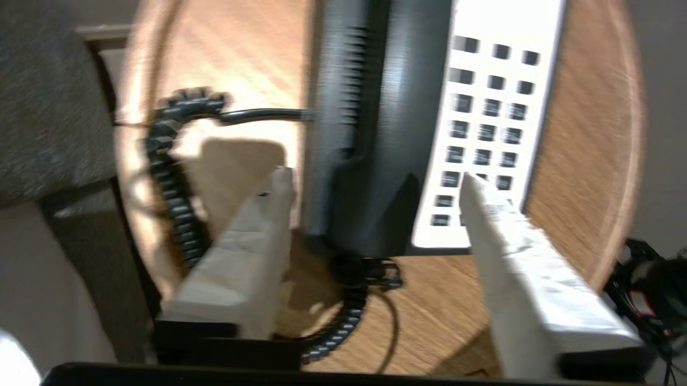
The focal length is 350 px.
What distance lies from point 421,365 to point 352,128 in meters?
0.198

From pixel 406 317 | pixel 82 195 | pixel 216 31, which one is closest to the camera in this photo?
pixel 216 31

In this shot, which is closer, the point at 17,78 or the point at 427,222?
the point at 427,222

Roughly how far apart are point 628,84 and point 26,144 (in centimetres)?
55.8

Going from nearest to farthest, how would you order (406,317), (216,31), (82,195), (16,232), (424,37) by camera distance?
(424,37) < (216,31) < (406,317) < (16,232) < (82,195)

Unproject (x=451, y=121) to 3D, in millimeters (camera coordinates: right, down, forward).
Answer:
(62, -45, 201)

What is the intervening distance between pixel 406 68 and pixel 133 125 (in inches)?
5.98

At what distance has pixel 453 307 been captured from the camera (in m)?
0.282

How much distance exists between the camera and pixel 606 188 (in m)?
0.321

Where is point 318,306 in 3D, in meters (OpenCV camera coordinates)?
(-0.018, 0.074, 0.242)

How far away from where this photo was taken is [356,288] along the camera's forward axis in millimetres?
238

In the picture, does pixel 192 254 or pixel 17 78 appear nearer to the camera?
pixel 192 254

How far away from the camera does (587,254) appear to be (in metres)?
0.323

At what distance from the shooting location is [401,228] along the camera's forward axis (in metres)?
0.184

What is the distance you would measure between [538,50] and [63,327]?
0.494 m

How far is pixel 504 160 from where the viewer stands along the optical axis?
21.6 cm

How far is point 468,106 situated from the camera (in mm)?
201

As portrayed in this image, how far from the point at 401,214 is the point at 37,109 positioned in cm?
41.9

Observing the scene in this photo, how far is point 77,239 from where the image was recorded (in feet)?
1.478

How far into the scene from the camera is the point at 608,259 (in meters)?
0.310

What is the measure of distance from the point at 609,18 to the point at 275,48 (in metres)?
0.275

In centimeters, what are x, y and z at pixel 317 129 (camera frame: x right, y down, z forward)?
(-1.5, -3.8, 18.8)

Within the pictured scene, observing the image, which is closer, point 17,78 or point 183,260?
point 183,260
